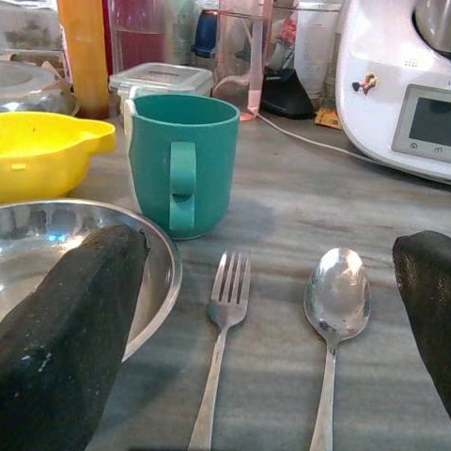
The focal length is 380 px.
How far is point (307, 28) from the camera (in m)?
0.592
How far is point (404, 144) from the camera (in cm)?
42.1
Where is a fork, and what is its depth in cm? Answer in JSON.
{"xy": [228, 304], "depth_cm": 23.5}
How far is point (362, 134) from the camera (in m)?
0.433
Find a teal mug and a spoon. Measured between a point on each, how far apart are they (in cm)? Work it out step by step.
Teal mug: at (182, 135), depth ≈ 23.6 cm
Spoon: at (336, 290), depth ≈ 23.4 cm
Difference across the image ≈ 13.5 cm
Depth difference = 23.6 - 23.4 = 0.2 cm
Straight-line distance = √(difference across the image² + depth difference²) = √(13.5² + 0.2²) = 13.5 cm
